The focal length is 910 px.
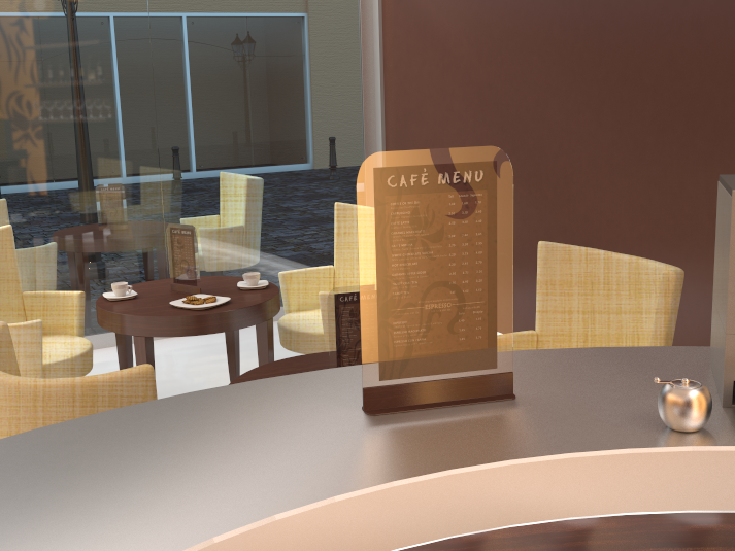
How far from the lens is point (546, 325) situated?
3523 mm

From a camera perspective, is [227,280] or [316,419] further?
[227,280]

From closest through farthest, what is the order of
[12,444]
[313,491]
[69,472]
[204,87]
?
[313,491] → [69,472] → [12,444] → [204,87]

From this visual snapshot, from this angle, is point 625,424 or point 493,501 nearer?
point 493,501

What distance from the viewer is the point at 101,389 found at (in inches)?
79.2

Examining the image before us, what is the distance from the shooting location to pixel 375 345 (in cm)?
146

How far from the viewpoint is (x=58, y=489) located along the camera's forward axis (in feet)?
3.94

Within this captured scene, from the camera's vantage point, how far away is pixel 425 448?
1.32m

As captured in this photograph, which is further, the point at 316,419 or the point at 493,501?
the point at 316,419

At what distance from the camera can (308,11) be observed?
20.7ft

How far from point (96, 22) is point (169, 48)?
1.61 ft

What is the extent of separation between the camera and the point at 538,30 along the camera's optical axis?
199 inches

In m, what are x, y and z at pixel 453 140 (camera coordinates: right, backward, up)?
(0.55, -5.92, 0.87)

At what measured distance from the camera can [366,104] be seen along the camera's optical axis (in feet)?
21.8

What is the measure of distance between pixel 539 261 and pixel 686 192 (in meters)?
1.06

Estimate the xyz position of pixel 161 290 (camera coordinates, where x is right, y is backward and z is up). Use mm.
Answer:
(-1013, -4448, -76)

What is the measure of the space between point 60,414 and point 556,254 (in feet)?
6.77

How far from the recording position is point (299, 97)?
638 centimetres

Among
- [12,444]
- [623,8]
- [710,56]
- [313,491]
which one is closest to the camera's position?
[313,491]

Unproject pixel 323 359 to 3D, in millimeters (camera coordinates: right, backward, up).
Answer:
(-157, -3224, -298)

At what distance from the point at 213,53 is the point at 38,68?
3.75ft

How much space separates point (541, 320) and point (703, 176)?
1.13m

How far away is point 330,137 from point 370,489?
18.1 feet
